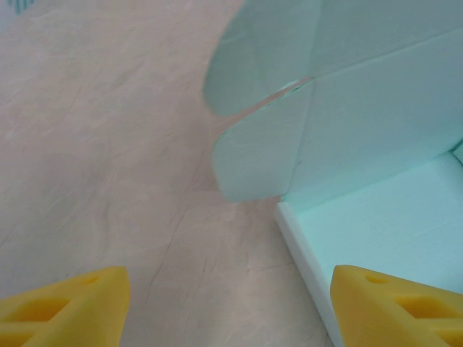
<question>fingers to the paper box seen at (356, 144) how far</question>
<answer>My estimate: 10 cm.</answer>
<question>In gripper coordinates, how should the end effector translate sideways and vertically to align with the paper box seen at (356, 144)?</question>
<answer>It's 7 cm right and 2 cm up.</answer>
